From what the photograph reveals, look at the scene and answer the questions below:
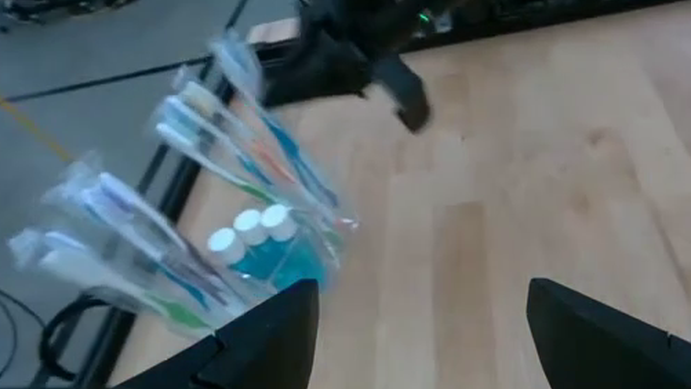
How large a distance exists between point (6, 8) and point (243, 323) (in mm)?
5275

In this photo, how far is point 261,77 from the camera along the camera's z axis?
35.8 centimetres

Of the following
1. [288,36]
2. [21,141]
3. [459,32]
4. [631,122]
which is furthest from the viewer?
[21,141]

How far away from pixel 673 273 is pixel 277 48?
23.40 inches

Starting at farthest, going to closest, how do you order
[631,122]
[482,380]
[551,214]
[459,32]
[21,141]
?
1. [21,141]
2. [459,32]
3. [631,122]
4. [551,214]
5. [482,380]

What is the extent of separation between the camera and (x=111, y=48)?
10.898 ft

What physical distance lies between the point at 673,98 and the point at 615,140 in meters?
0.080

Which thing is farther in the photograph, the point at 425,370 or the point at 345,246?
the point at 345,246

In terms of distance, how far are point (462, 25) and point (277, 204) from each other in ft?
1.269

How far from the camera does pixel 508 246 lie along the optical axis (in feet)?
1.231

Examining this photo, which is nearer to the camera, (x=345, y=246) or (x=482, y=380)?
(x=482, y=380)

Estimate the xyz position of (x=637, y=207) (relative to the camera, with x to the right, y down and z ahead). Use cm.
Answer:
(24.8, 1.1, 35.9)

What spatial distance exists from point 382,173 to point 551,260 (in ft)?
0.646

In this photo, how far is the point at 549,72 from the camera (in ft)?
1.654

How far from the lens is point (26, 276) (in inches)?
76.21

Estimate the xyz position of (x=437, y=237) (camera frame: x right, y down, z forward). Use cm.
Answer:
(8.5, 4.0, 40.4)

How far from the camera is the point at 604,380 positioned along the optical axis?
0.071 metres

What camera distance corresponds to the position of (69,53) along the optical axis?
138.15 inches

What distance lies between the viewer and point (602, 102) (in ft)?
1.472

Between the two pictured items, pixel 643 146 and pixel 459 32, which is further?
pixel 459 32

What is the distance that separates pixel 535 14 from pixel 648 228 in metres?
0.331

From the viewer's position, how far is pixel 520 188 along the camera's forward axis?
0.411 m

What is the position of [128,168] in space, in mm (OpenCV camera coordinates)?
(-1040, -120, 2243)
